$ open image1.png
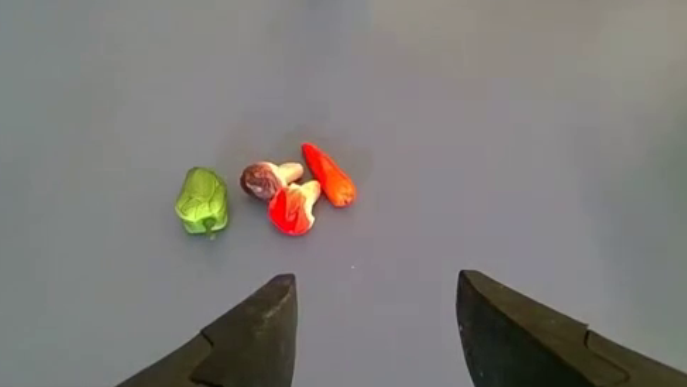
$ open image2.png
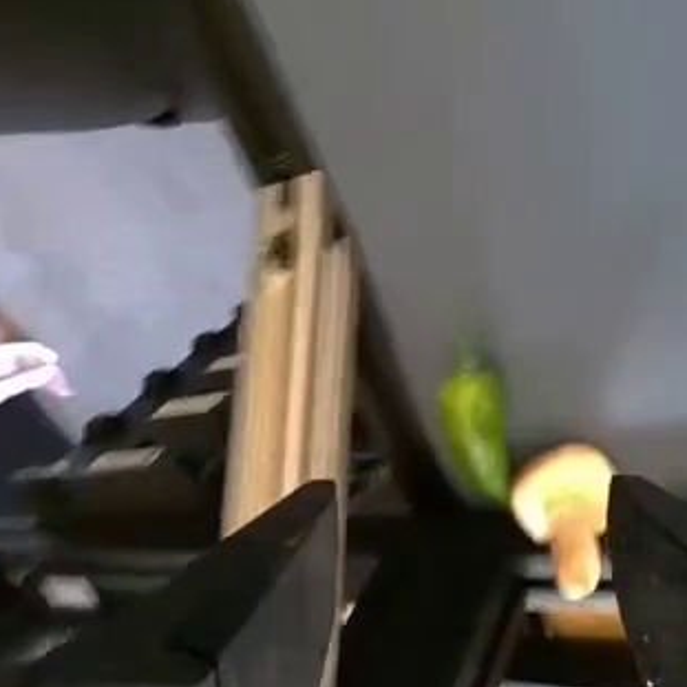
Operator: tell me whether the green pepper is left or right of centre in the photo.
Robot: right
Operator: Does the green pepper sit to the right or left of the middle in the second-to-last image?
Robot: left
